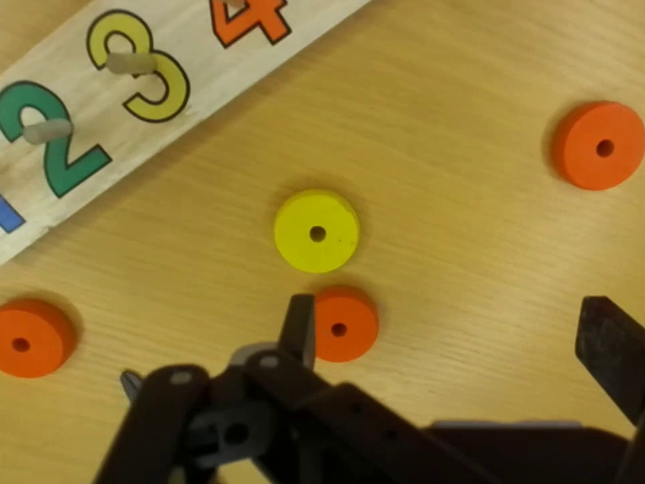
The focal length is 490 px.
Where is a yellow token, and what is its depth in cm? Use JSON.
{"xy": [316, 230], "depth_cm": 21.3}
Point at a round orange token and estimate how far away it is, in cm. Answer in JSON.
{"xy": [599, 138], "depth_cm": 20.4}
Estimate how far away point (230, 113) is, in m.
0.201
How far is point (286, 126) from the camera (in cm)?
20.4
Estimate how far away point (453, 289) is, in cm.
23.3
